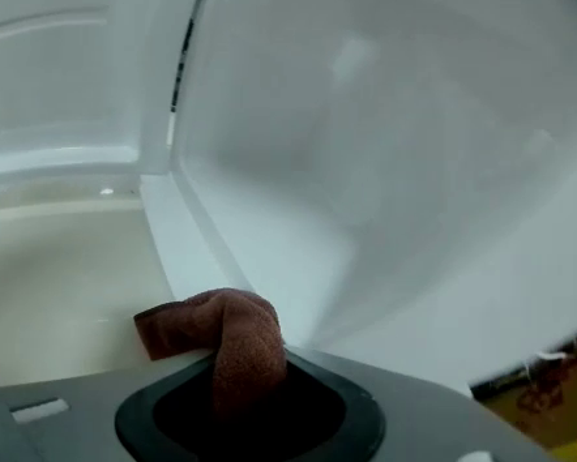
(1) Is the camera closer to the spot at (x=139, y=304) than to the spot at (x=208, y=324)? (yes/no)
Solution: No
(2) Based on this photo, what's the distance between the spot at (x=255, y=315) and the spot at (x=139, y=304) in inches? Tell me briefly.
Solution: The distance is about 5.1 in.
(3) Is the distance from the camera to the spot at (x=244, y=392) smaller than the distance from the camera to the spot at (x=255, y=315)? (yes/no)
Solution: Yes
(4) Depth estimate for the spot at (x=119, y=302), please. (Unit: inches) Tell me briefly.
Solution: Approximately 5.2 in.
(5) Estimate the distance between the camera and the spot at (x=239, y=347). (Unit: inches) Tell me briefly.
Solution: The spot at (x=239, y=347) sits about 2.8 in away.
